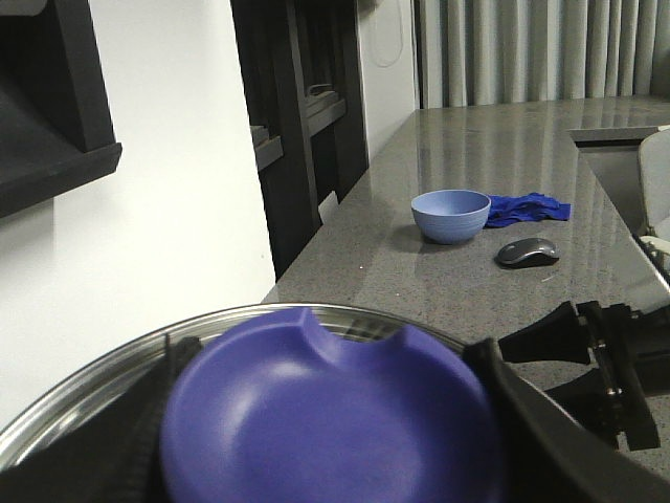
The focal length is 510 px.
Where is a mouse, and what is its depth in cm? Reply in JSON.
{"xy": [526, 252], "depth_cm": 82.7}
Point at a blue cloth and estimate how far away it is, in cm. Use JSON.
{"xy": [532, 208], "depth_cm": 101.7}
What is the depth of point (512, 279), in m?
0.802
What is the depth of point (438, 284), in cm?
80.9
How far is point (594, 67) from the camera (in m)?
2.219
